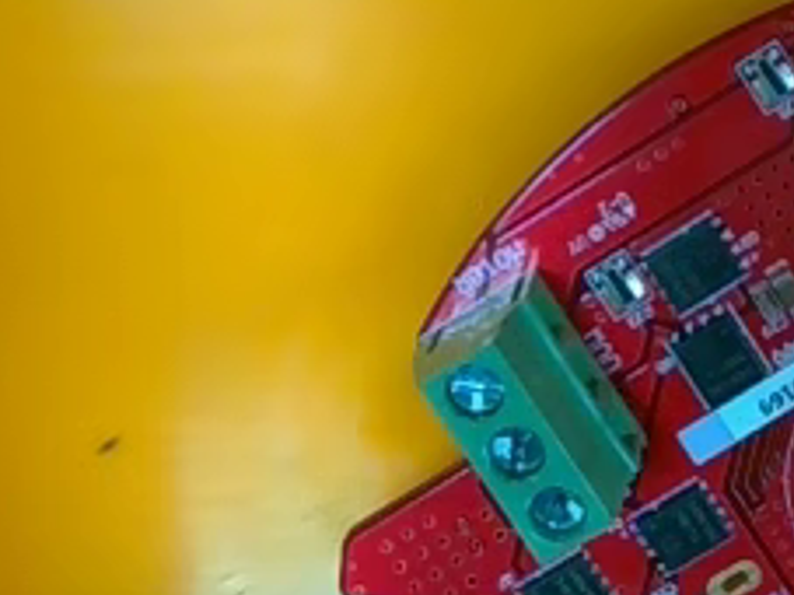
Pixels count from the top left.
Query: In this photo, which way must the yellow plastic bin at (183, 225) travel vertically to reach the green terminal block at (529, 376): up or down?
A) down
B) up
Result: A)
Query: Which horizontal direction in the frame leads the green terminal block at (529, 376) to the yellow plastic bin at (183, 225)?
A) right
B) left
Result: B)
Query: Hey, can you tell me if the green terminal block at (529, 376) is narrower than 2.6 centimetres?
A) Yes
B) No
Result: A)
